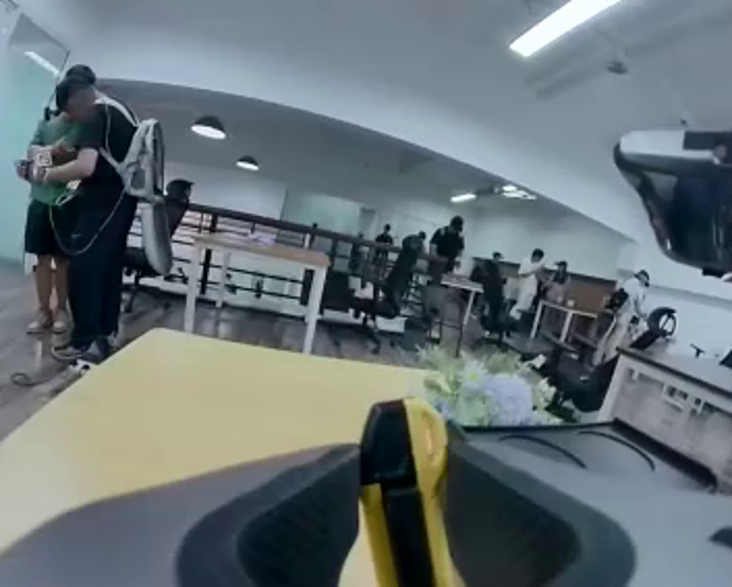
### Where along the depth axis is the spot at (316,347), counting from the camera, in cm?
About 250.1 cm.

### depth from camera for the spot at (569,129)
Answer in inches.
About 132.0 in.

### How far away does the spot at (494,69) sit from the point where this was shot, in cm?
About 302.3 cm.

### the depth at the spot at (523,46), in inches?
About 72.8 in.

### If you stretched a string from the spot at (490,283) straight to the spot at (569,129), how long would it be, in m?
About 2.448 m.

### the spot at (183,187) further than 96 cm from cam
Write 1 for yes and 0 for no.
1

